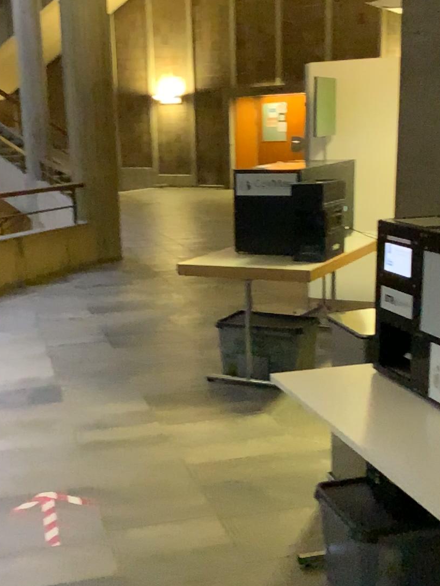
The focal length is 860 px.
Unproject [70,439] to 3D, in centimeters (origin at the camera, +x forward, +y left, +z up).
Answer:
(425, 75, -74)

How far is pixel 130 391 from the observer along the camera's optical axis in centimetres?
491

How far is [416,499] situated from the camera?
76.2 inches

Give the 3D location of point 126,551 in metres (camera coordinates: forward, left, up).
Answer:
(3.14, 0.35, -0.97)

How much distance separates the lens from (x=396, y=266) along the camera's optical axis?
272 centimetres

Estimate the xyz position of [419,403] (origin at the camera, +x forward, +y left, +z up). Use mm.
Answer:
(2561, -598, -330)

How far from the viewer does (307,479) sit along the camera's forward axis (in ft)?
12.5

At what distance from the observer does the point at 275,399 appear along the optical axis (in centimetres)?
473

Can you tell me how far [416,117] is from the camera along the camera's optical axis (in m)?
3.96

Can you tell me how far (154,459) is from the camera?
3997 millimetres

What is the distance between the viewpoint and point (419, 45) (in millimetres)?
3909

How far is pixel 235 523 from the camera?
336 cm
